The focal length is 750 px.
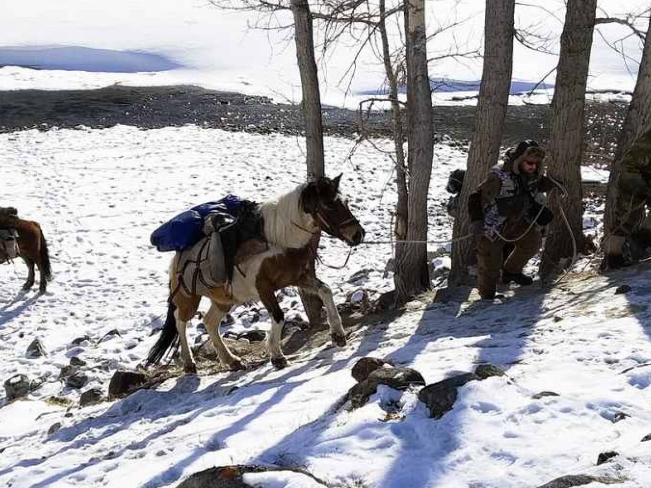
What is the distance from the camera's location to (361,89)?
1471 inches

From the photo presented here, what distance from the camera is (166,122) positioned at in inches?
1040

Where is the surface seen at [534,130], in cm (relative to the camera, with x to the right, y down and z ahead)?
(694, -376, 2488)

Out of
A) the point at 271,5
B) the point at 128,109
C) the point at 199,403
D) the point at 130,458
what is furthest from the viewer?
the point at 128,109

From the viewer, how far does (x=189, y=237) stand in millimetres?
7865

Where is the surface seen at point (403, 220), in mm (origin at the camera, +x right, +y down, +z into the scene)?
(976, -291, 9391)

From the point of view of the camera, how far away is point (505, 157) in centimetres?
748

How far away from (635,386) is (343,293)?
661 cm

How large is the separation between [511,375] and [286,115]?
23.6m

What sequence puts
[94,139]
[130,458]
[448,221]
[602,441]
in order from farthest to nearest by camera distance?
[94,139] → [448,221] → [130,458] → [602,441]

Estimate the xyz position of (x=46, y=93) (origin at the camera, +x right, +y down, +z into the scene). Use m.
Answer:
(-12.10, -6.51, 32.53)

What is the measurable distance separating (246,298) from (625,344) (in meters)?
3.86

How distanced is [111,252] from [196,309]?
230 inches

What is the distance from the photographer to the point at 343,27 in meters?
9.59

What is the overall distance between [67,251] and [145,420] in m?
8.14

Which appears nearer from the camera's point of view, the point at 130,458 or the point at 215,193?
the point at 130,458

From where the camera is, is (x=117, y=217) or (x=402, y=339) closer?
(x=402, y=339)

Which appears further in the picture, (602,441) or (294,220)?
(294,220)

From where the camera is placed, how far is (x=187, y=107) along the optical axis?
3001 cm

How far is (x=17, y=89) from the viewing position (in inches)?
1320

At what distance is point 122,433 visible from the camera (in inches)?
249

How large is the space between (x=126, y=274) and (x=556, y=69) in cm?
774

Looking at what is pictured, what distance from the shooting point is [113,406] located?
723 cm
